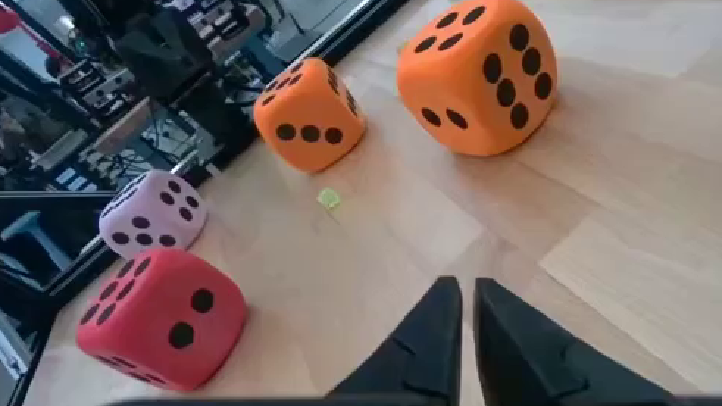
Starting from the middle of the photo, should the arm slide right or left to avoid the orange die located at (478, 69)? -> left
In pixel coordinates, is x of the red die located at (165, 315) minus x of the orange die located at (478, 69) negative or positive? -> negative
